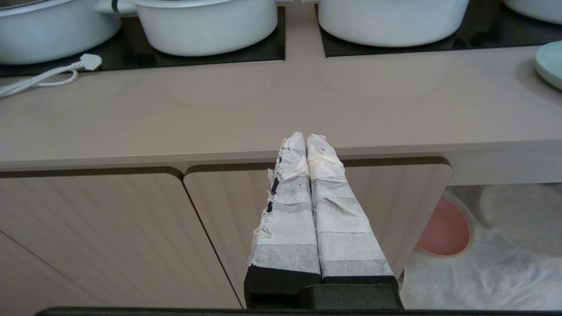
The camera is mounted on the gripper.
### The spot at <62, 123> is less than 20 centimetres from camera, true? Yes or no?
No

### Is the spot at <211, 165> less than 65 centimetres away from where the picture was taken? Yes or no?
Yes

### Camera distance of the spot at <188, 292> (centimeters)?
70.5

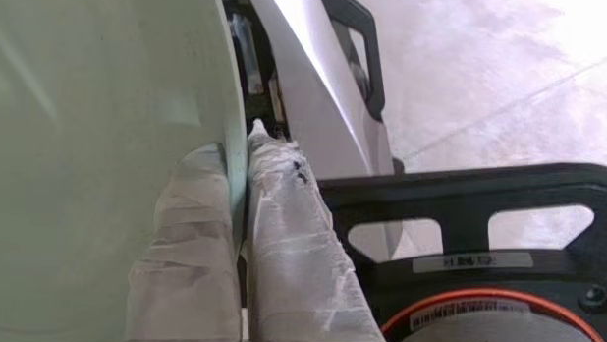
### The spot at <533, 72> is less than 50 centimetres from camera, true? Yes or no?
No

### Is the spot at <466, 101> less than 80 centimetres away from where the picture was taken? Yes or no?
No

### Camera distance of the spot at <504, 83> (centimeters)?
110.6

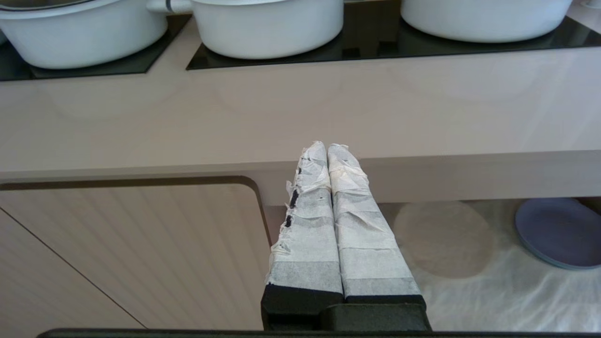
### The spot at <89, 255> is less than 97 centimetres from camera, true? Yes or no?
Yes

### Is the spot at <86, 220> less than 80 centimetres away from where the picture was taken? Yes or no?
Yes

### Camera distance of the spot at <549, 287> (centimeters)?
65.9

